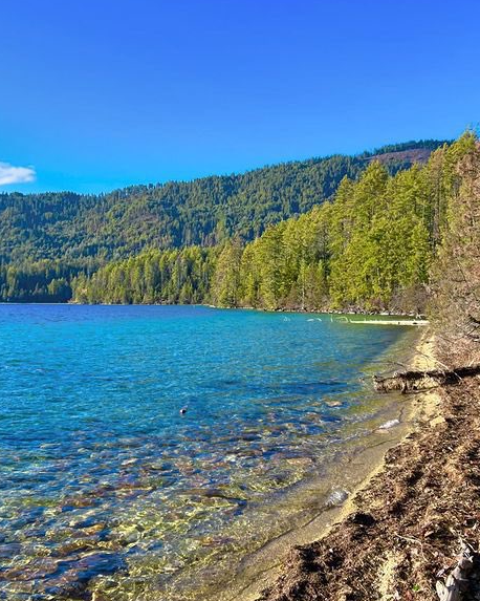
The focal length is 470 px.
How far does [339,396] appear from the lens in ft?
68.4

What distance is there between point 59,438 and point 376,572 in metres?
11.6

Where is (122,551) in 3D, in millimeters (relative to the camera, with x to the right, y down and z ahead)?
(-2116, 4504, 8623)

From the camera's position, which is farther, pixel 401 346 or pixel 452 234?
pixel 401 346

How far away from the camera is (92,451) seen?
14.1 m

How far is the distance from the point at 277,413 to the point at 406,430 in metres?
4.84

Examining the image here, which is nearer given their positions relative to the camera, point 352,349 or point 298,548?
point 298,548

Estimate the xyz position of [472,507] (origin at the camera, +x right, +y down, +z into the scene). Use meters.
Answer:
(4.25, 3.78, 8.67)

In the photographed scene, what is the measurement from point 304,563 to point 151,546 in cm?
291

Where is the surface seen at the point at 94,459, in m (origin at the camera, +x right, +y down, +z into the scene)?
(-4.06, 4.46, 13.37)

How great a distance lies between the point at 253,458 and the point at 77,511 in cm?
494

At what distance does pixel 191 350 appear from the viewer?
127ft

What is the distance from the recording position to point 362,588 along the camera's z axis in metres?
6.72

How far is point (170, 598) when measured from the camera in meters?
7.29

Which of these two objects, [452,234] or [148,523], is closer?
[148,523]

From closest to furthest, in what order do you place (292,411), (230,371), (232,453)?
(232,453), (292,411), (230,371)

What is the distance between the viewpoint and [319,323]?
68.2 meters

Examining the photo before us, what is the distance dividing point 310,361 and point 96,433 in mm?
18467

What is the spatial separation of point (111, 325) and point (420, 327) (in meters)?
44.5

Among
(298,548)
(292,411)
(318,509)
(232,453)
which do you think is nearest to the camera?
(298,548)

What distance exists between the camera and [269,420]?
57.0 feet

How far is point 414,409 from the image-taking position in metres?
18.2

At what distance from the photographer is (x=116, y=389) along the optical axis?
921 inches
